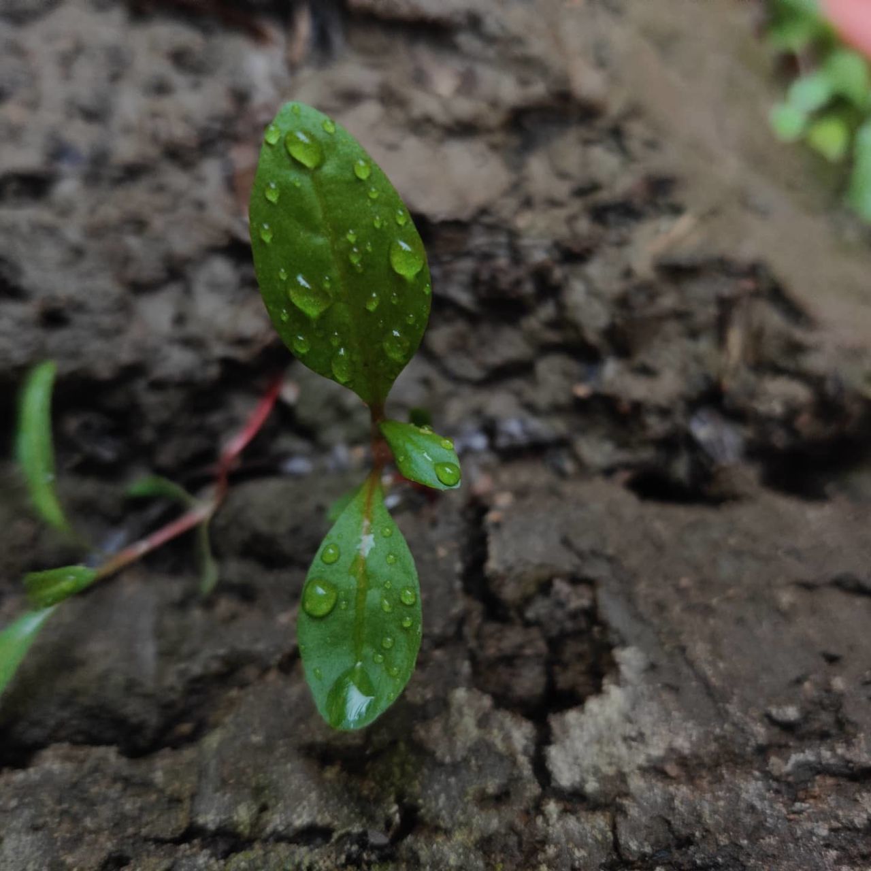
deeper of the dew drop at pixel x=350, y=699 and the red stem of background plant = the red stem of background plant
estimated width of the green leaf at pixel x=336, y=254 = 0.011 m
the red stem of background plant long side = 0.023 m
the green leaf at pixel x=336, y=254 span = 0.020 m
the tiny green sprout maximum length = 0.038 m
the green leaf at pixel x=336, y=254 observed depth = 0.057 m
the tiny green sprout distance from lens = 0.060 m
